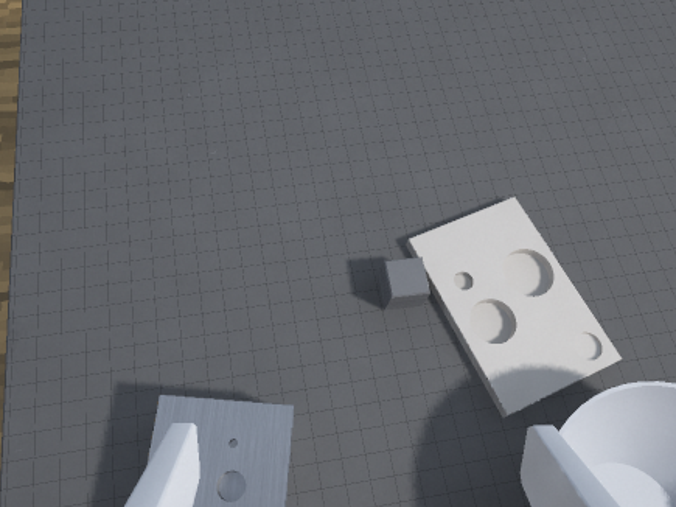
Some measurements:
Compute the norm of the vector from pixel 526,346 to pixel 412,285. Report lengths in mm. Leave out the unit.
95

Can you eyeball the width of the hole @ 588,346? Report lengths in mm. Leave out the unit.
21

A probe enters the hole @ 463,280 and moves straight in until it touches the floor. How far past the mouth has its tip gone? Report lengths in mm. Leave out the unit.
6

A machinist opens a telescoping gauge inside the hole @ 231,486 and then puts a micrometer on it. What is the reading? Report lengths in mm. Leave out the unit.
17

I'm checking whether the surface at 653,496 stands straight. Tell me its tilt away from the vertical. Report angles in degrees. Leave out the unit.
90

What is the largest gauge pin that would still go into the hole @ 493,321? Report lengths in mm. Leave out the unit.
35

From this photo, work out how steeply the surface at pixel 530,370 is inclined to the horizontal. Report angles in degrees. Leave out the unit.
0

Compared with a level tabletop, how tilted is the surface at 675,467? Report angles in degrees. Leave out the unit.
51

